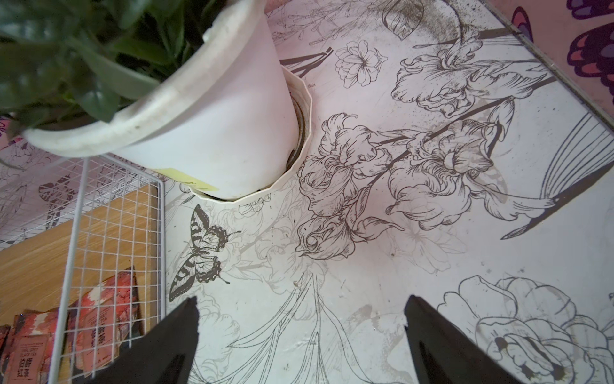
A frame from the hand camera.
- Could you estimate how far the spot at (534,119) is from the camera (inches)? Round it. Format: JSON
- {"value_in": 7}
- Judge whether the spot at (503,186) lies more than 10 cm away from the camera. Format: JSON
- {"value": true}
